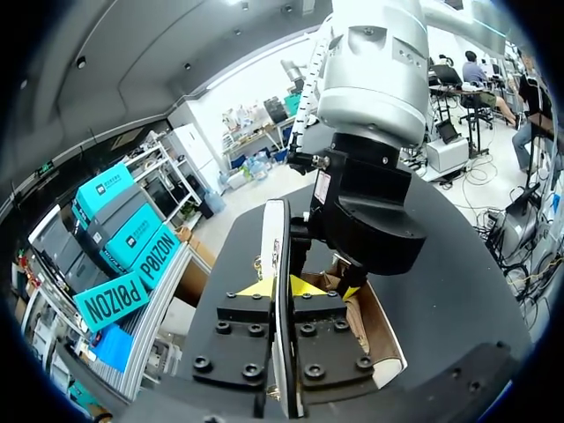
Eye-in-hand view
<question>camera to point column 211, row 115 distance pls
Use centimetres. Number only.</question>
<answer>461.3</answer>
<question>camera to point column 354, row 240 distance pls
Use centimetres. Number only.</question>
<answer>10.5</answer>
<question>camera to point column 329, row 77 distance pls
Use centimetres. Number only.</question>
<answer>11.7</answer>
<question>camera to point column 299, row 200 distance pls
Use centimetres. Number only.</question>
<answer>64.7</answer>
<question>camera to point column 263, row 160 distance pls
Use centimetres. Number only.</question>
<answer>396.6</answer>
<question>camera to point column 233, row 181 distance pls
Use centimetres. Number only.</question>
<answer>413.9</answer>
